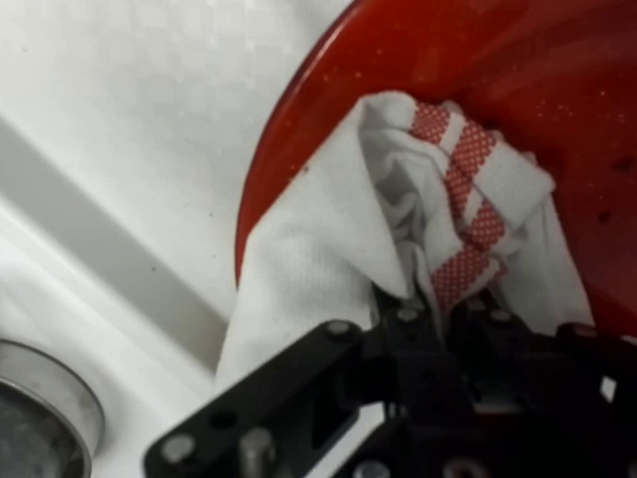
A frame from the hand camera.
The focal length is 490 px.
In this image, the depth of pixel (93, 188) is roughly 18.9 cm.
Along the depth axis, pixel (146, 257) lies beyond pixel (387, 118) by 5.3 cm.
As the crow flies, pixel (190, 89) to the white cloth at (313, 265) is 7.3 cm.
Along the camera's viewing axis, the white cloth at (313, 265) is 14.7 cm out.
